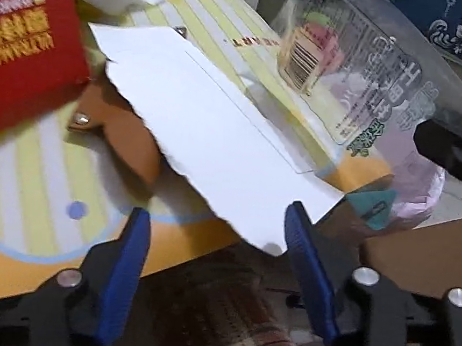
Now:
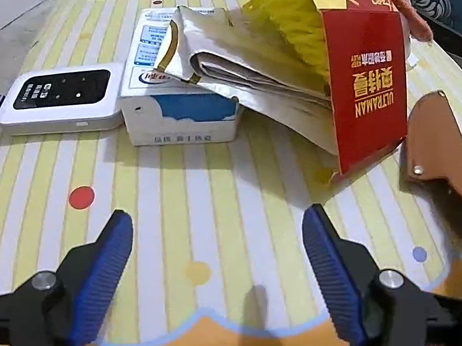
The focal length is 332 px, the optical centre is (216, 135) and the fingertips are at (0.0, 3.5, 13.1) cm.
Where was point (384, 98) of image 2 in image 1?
[34, 43]
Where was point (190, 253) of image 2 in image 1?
out of view
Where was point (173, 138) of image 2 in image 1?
out of view
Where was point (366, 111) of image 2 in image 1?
[3, 60]
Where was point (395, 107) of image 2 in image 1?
[59, 50]
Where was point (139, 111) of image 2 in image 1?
out of view
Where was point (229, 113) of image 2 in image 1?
out of view
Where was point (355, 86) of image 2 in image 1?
out of view
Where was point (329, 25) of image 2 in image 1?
out of view
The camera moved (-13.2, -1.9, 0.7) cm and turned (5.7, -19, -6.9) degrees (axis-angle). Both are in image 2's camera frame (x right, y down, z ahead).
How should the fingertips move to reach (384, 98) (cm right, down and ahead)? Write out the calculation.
Match in image 1: (34, 43)
Lens distortion: too large to triangulate
Depth by eye ≈ 17.3 cm
Right of the camera ≈ 9.7 cm
Down from the camera ≈ -2.1 cm
From the fingertips = (right, down, depth) − fingertips = (9.7, -2.1, 17.3) − (0.0, 3.5, 13.1) = (9.7, -5.6, 4.2) cm
Between the fingers? no
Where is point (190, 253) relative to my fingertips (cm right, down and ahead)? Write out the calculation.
Match in image 1: out of view, so can't triangulate
Depth by eye ≈ 15.3 cm
Right of the camera ≈ -1.3 cm
Down from the camera ≈ 5.7 cm
From the fingertips = (right, down, depth) − fingertips = (-1.3, 5.7, 15.3) − (0.0, 3.5, 13.1) = (-1.3, 2.2, 2.2) cm
Between the fingers? no
